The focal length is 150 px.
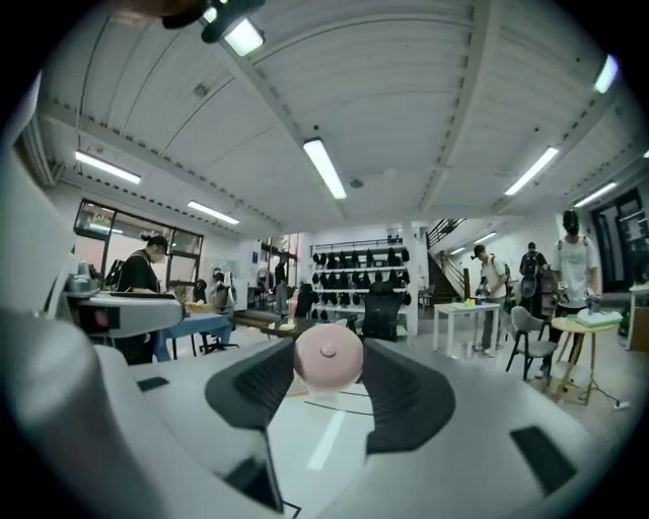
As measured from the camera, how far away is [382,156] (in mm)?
1899

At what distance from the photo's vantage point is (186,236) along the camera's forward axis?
3.49 meters

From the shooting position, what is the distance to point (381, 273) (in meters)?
2.94

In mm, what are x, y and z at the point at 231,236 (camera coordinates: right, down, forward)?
(-3248, -945, 4703)

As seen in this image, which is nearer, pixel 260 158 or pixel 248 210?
pixel 260 158

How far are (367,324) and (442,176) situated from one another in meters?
2.52

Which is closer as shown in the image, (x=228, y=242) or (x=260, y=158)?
(x=260, y=158)

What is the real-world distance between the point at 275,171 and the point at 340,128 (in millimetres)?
1265

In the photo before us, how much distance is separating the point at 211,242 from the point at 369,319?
493.3cm

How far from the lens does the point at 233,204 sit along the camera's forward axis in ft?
9.40

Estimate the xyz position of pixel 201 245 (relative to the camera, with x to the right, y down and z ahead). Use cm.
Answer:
(-387.2, -57.3, 393.9)

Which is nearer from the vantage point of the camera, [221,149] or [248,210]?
[221,149]

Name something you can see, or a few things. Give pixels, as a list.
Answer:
- round pink tape measure [327, 356]

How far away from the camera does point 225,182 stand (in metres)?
2.34

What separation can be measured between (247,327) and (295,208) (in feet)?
10.75

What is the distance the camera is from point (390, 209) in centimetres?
349.3

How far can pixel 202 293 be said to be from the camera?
1.89 meters

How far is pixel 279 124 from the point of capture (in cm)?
117.7
